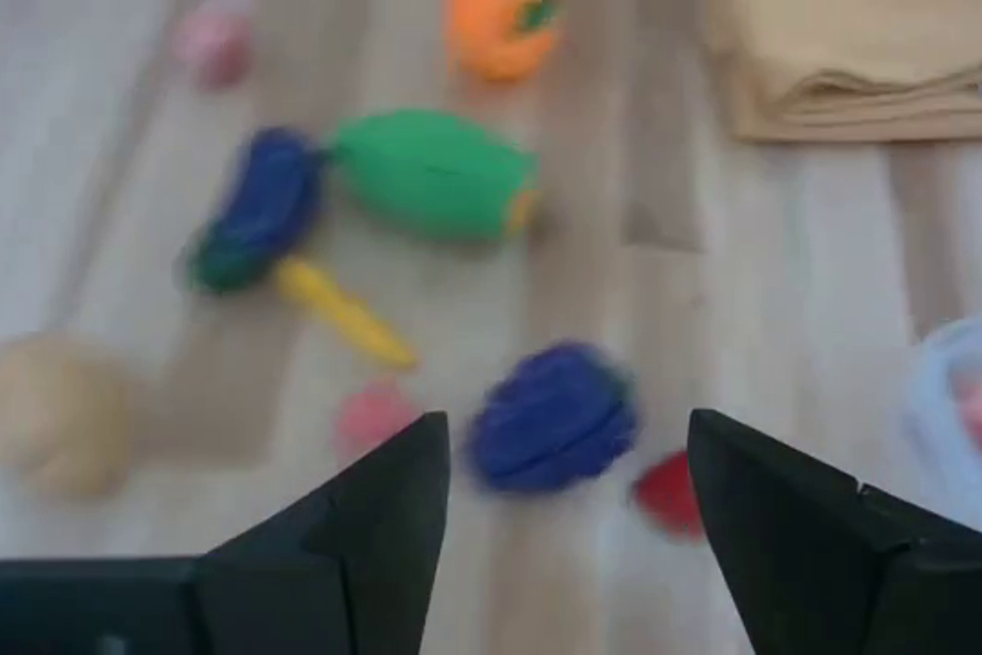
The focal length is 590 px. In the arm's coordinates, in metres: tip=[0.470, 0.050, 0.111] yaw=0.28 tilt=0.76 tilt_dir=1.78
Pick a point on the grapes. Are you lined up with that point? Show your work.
Grapes: at (553, 417)
Spot straight below the gripper: (518, 507)
Error right in the image: about 0.008 m
Error up in the image: about 0.024 m
Image right, in the arm's axes = (cos(yaw), sin(yaw)) = (cos(0.28), sin(0.28)) = (0.961, 0.276)
Image up, in the arm's axes = (-sin(yaw), cos(yaw)) = (-0.276, 0.961)
Move = error right * image right + error up * image up = 0.008 * (0.961, 0.276) + 0.024 * (-0.276, 0.961) = (0.001, 0.025) m
Goal = tip + move = (0.470, 0.050) + (0.001, 0.025) = (0.471, 0.075) m
Length of the move = sqrt(0.001^2 + 0.025^2) = 0.025 m
Lined up (within 0.02 m)? 0.025 >= 0.02, so no
